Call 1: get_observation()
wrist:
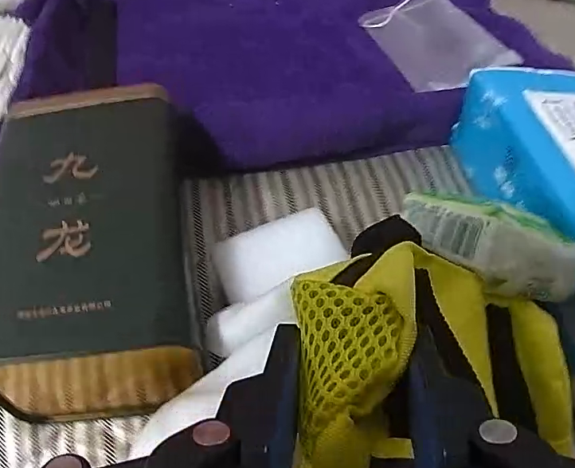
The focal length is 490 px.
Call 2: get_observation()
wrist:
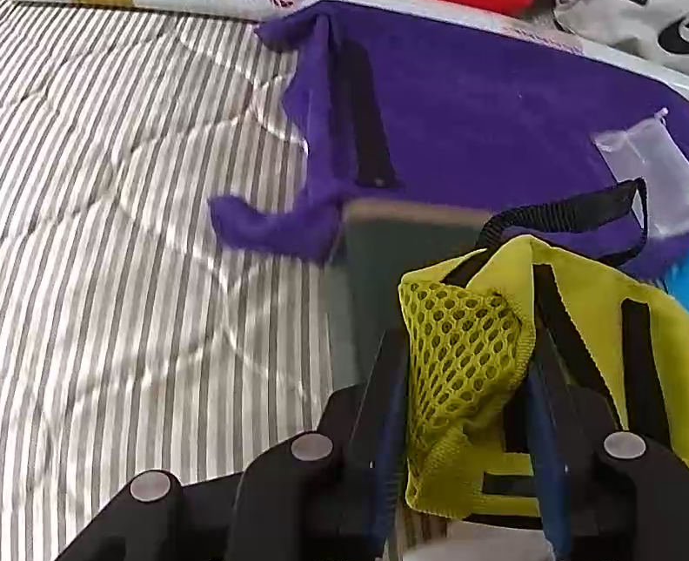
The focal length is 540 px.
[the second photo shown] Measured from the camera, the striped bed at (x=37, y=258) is 10 in away.
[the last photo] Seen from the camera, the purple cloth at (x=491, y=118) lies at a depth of 15 in.
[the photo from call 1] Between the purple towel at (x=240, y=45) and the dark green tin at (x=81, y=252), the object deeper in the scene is the purple towel.
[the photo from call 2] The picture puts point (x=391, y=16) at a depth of 14 in.
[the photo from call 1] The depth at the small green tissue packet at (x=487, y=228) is 6 in.
